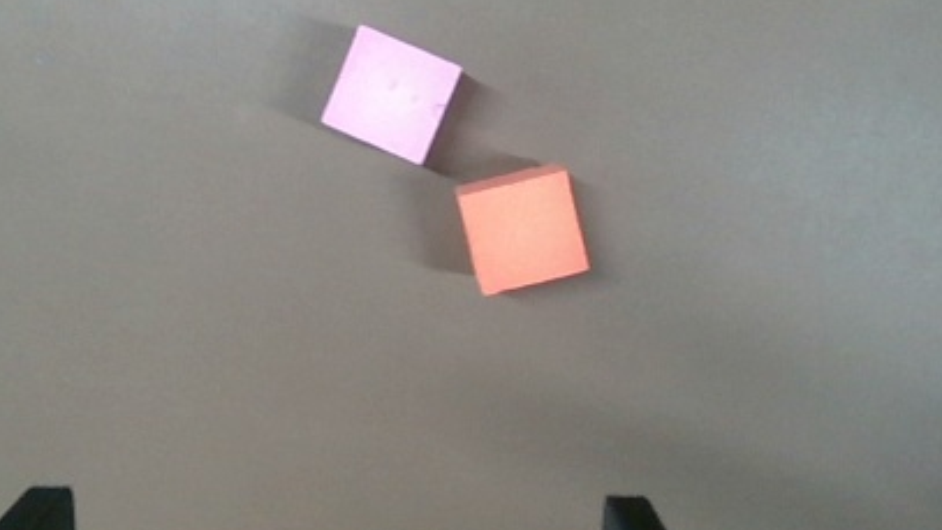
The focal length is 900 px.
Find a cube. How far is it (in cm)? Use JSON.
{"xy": [392, 96], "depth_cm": 50.3}
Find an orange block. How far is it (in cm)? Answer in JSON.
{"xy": [519, 216], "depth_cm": 50.9}
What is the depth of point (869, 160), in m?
0.557
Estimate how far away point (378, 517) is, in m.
0.596
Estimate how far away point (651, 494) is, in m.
0.588
